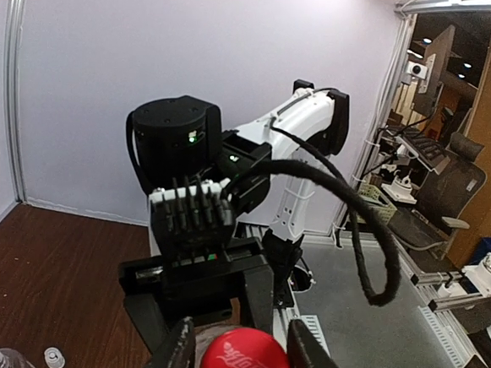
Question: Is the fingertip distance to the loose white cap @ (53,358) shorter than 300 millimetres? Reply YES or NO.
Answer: NO

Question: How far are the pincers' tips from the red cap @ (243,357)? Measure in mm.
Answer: roughly 16 millimetres

